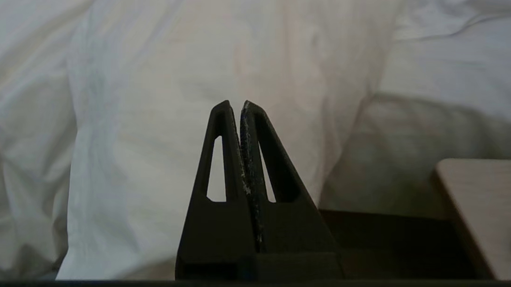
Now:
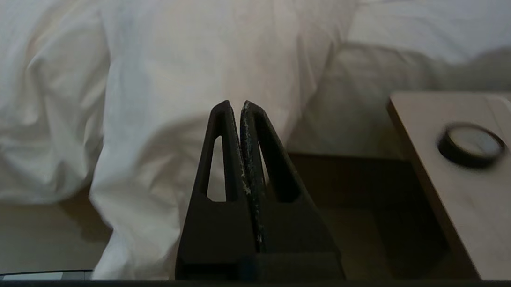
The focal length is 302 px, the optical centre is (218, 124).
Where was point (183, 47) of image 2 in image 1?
[168, 126]
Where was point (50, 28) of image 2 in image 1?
[6, 82]
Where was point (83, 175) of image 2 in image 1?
[53, 259]
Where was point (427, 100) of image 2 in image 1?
[486, 173]
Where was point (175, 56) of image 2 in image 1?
[157, 140]
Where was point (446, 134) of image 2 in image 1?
out of view
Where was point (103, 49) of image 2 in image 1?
[71, 109]
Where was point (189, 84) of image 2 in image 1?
[177, 186]
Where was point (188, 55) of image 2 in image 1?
[175, 138]
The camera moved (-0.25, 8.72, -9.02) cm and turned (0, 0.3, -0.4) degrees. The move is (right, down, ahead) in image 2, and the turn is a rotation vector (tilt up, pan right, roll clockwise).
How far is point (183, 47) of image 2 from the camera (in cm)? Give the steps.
Same point in image 1: (168, 126)
Lens distortion: small
With the camera's turn undone = (168, 126) rotated by (0, -0.3, 0.4) degrees = (166, 126)
Shift in y = 126 − 47 = 79 px
Pixels from centre = 126 − 124 = 2 px
Depth = (focal length × move down − pixels from centre × move ahead) / shift = (302 × 8.72 − 2 × (-9.02)) / 79 = (2633.44 − (-18.04)) / 79 = 2651.48 / 79 = 33.6 cm
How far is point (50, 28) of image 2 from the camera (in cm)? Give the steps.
Same point in image 1: (6, 82)
Lens distortion: small
With the camera's turn undone = (6, 82) rotated by (0, -0.3, 0.4) degrees = (4, 80)
Shift in y = 80 − 28 = 52 px
Pixels from centre = 80 − 124 = -44 px
Depth = (focal length × move down − pixels from centre × move ahead) / shift = (302 × 8.72 − (-44) × (-9.02)) / 52 = (2633.44 − 396.88) / 52 = 2236.56 / 52 = 43.0 cm
